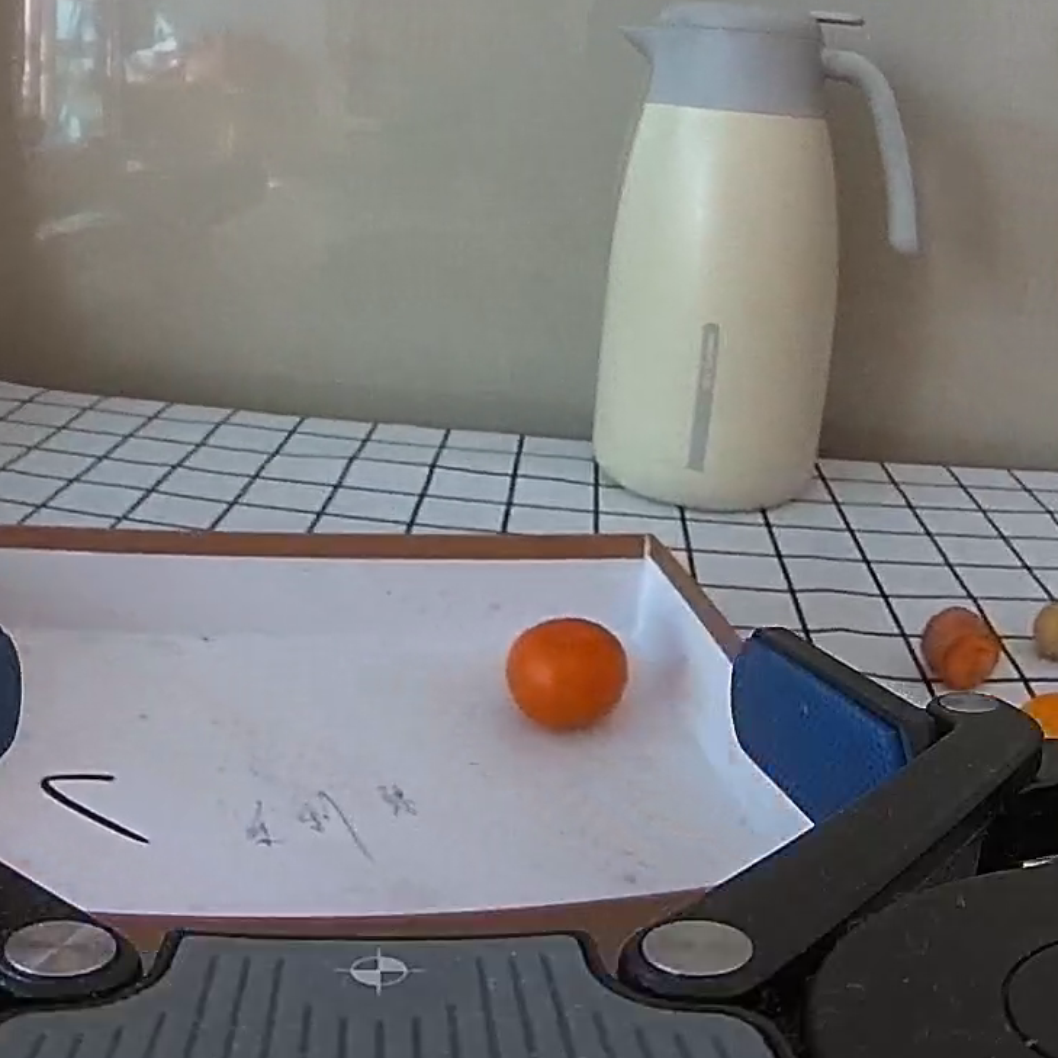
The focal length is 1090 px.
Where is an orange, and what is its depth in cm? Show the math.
Pixel: (568, 672)
Endpoints: (505, 675), (627, 675)
Size in pixels = 627 - 505 = 122 px
Real size ≈ 4.2 cm
Distance from the camera = focal length * real size / size in pixels = 1090 * 4.2 / 122 = 37.5 cm
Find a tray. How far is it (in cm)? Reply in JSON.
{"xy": [237, 553], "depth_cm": 41.5}
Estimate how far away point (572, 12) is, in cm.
65.7
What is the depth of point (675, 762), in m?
0.345
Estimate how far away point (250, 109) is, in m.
0.713
